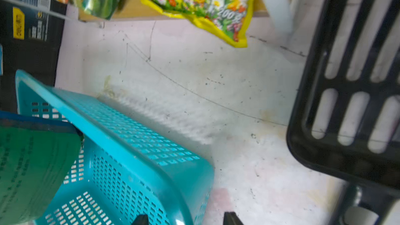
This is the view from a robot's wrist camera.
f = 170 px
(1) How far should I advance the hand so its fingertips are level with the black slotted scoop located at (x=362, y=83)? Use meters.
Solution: 0.049
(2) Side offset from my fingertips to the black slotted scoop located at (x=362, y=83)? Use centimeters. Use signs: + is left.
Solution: -11.6
